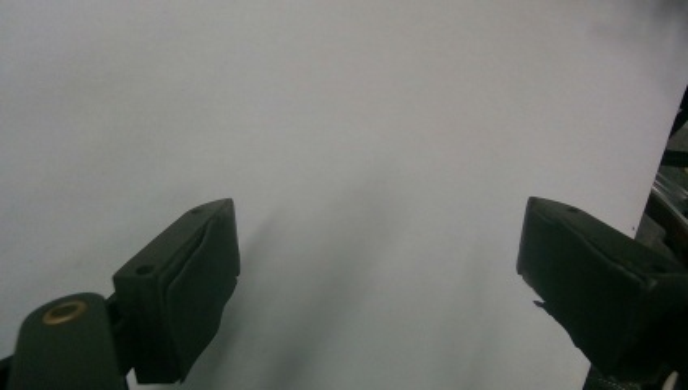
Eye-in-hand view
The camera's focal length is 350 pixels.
Which has the larger distance to the camera, pixel x=520, y=194 or pixel x=52, y=166?
=> Pixel x=520, y=194, by depth.
Which of these two is further from the camera: pixel x=406, y=151, pixel x=192, y=330?
=> The farther one is pixel x=406, y=151.
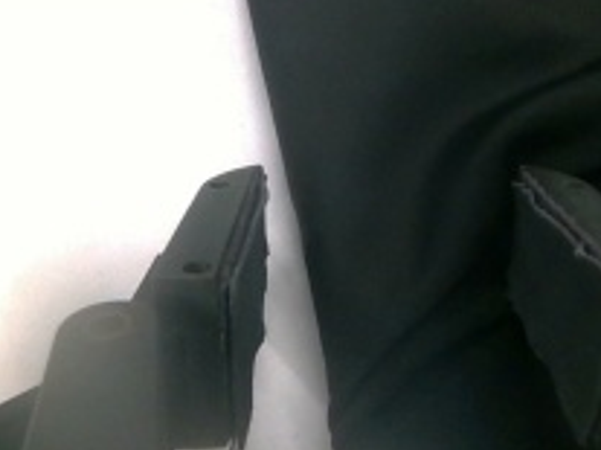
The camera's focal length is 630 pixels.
Which has the larger distance to the camera, pixel x=590, y=349 or pixel x=497, y=47?
=> Pixel x=497, y=47, by depth.
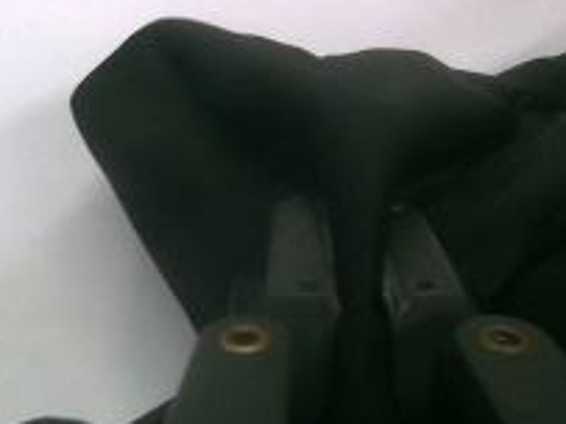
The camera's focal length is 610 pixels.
Which has the larger distance to the camera, pixel x=288, y=221 or pixel x=149, y=71?
=> Pixel x=149, y=71, by depth.
